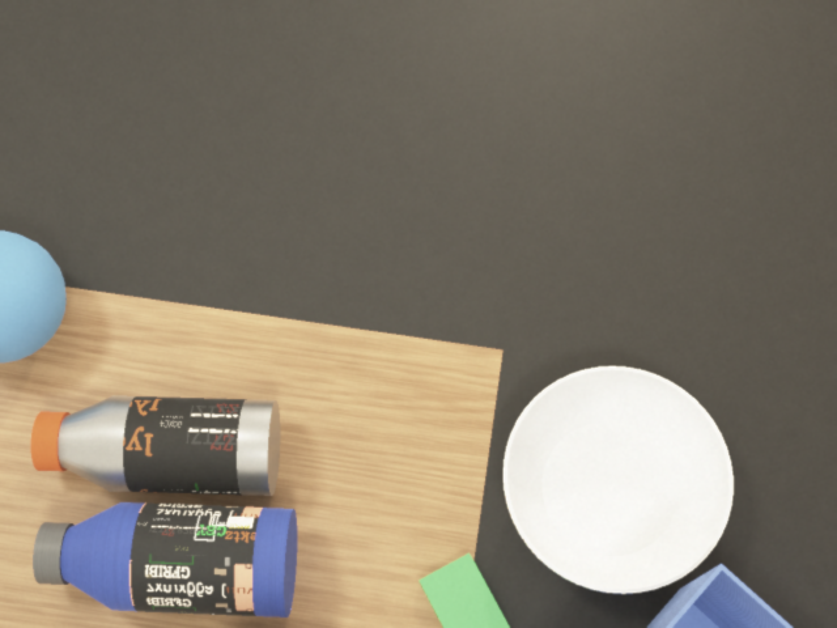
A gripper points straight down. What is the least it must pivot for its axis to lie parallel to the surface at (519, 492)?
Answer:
39 deg.
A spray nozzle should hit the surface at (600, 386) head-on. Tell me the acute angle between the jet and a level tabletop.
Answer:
31 deg.
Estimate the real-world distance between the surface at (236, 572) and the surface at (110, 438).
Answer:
92 mm.
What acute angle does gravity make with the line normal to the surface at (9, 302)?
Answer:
38 deg.
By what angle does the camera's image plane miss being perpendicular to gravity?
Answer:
19 deg.
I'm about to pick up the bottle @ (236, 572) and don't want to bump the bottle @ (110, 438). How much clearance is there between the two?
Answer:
7 mm.
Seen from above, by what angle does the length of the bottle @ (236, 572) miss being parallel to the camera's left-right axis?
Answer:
2 deg.
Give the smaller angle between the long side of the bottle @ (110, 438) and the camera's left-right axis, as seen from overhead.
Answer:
2 deg.
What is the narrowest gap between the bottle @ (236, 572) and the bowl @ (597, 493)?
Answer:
104 mm.
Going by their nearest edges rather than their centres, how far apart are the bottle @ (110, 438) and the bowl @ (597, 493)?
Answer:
116 mm.
